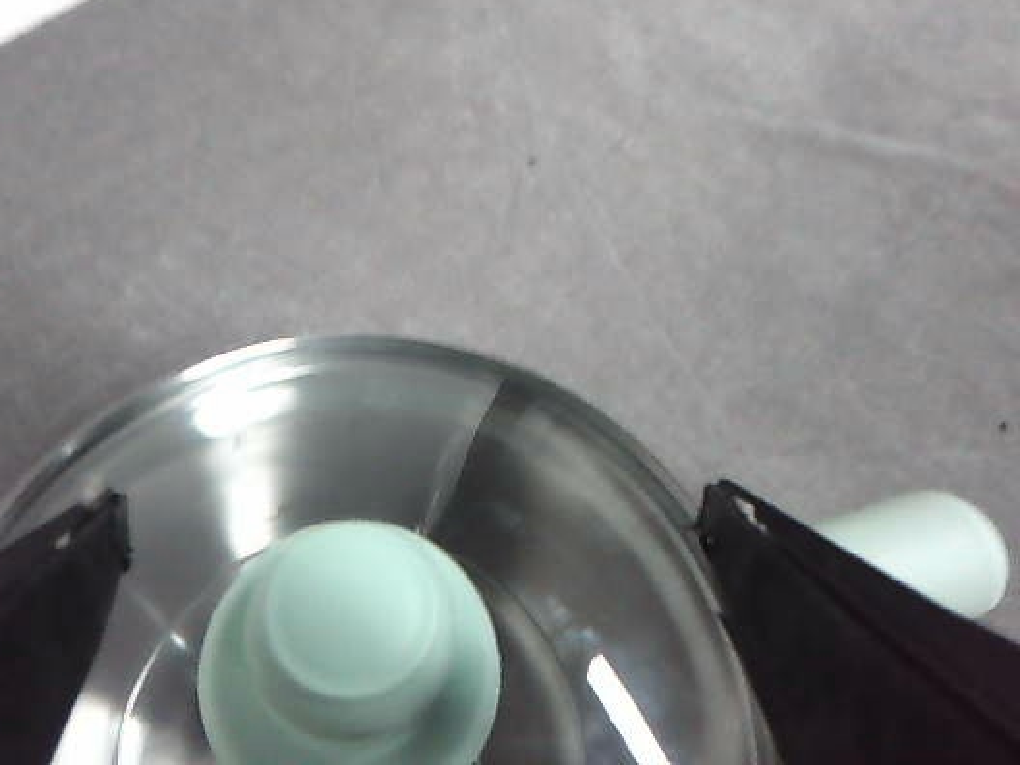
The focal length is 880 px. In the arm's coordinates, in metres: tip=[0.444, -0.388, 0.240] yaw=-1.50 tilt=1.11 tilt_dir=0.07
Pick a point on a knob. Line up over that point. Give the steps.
Knob: pixel (348, 651)
Spot straight below the gripper: (424, 578)
Gap right in the picture ≈ -0.011 m
Gap up in the picture ≈ -0.011 m
Picture right, in the arm's axes = (cos(yaw), sin(yaw)) = (cos(-1.50), sin(-1.50)) = (0.071, -0.997)
Picture up, in the arm's axes = (-sin(yaw), cos(yaw)) = (0.997, 0.071)
Move = gap right × picture right + gap up × picture up = -0.011 × (0.071, -0.997) + (-0.011) × (0.997, 0.071) = (-0.012, 0.010) m
Target = tip + move = (0.444, -0.388) + (-0.012, 0.010) = (0.432, -0.378) m
Distance to move = √((-0.012)² + 0.010²) = 0.016 m
Lined up already (within 0.02 m)? 0.016 < 0.02, so yes
